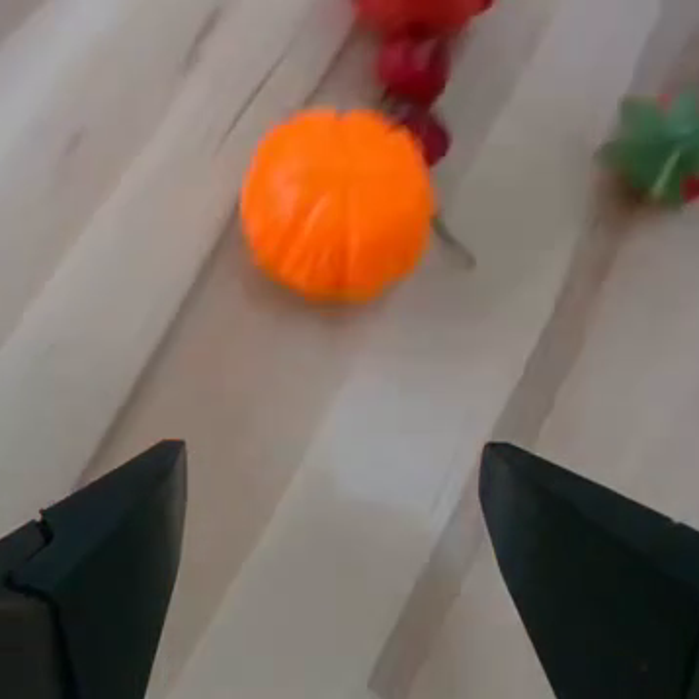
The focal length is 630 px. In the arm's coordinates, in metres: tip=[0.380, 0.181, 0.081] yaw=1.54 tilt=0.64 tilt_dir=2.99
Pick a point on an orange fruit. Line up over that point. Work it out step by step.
Orange fruit: at (336, 202)
Going straight down, the gripper lands at: (294, 497)
Gap right in the image ≈ 0.006 m
Gap up in the image ≈ 0.067 m
Image right, in the arm's axes = (cos(yaw), sin(yaw)) = (cos(1.54), sin(1.54)) = (0.031, 1.000)
Image up, in the arm's axes = (-sin(yaw), cos(yaw)) = (-1.000, 0.031)
Move = gap right × image right + gap up × image up = 0.006 × (0.031, 1.000) + 0.067 × (-1.000, 0.031) = (-0.067, 0.008) m
New position = tip + move = (0.380, 0.181) + (-0.067, 0.008) = (0.313, 0.189) m
Distance to move = √((-0.067)² + 0.008²) = 0.067 m
Already lined up (within 0.02 m)? 0.067 ≥ 0.02, so no
